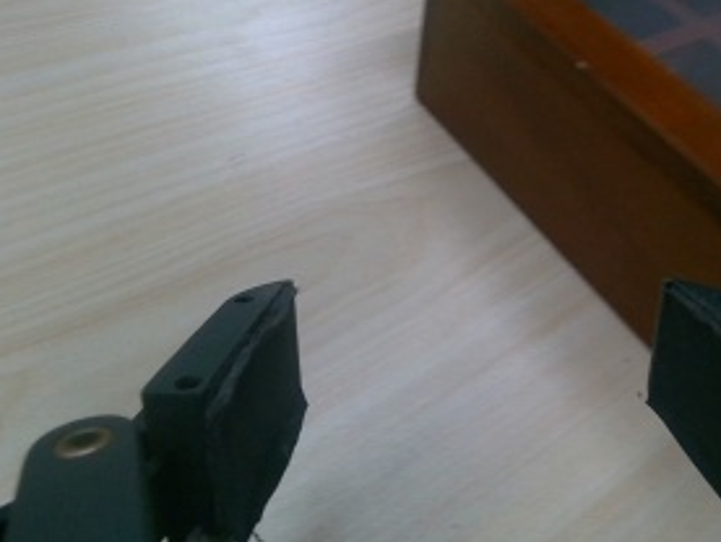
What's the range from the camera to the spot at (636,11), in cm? Roughly 17.9 cm
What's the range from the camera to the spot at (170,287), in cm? Roughly 17.6 cm
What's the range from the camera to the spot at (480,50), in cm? Roughly 18.2 cm
